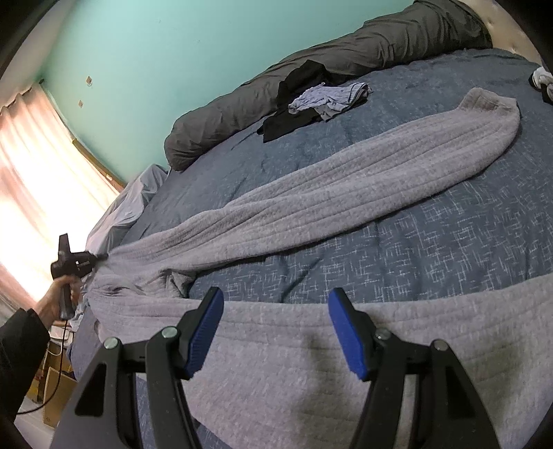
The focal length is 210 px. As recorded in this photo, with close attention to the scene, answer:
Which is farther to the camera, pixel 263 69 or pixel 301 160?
pixel 263 69

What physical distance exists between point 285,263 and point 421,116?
0.35m

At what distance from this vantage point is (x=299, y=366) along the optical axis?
5.80 inches

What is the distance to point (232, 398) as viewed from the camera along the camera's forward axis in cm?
15.1

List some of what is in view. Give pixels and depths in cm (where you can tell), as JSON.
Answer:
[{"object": "dark roll", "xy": [256, 94], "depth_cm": 75.1}, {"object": "grey garment", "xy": [346, 193], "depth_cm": 21.9}, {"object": "bed", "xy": [432, 242], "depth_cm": 15.6}, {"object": "green wall", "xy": [173, 52]}]

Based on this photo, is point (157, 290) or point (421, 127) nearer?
point (421, 127)

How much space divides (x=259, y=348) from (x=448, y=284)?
0.17 meters

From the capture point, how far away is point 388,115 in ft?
1.07

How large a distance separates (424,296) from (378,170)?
0.533ft

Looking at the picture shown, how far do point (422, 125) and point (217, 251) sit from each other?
0.36m

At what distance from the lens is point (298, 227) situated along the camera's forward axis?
0.782 ft

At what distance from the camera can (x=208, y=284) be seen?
295 mm

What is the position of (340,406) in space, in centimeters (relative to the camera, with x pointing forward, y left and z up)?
(10.9, -4.6, -11.9)

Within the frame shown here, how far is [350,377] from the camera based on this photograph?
12.1 centimetres

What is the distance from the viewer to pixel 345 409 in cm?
10.6

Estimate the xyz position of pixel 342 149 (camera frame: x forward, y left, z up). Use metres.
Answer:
(0.299, -0.102, 0.136)

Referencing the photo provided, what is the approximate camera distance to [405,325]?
121mm

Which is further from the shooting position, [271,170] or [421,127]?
[271,170]
